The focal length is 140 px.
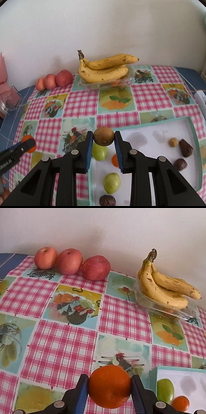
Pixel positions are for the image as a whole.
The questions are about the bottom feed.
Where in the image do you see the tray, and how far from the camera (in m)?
[192,374], 0.264 m

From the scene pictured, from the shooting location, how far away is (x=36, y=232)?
0.38 meters

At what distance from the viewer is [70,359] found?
0.23m

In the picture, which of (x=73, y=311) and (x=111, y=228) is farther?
(x=111, y=228)

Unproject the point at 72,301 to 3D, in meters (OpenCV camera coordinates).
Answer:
(-0.069, -0.023, 0.319)

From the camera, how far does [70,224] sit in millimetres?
365

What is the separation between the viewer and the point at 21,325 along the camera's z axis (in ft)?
0.83

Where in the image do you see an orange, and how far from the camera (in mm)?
[109,386], 94 mm

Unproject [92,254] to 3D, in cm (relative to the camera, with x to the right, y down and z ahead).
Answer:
(-3.4, -18.5, 43.2)

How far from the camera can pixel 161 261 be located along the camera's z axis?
1.347ft

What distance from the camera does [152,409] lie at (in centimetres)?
5.9

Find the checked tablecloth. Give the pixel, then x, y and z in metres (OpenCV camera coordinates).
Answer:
(60, 345), at (-0.080, 0.061, 0.247)

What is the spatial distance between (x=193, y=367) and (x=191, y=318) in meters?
0.20

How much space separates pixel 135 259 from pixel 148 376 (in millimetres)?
346

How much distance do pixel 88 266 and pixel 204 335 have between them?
42.6 cm

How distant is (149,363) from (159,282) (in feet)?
0.68

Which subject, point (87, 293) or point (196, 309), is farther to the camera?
point (196, 309)

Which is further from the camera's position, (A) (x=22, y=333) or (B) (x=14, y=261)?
(B) (x=14, y=261)

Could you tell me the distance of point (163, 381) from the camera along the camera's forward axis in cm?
21.1

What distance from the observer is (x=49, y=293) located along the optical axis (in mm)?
317
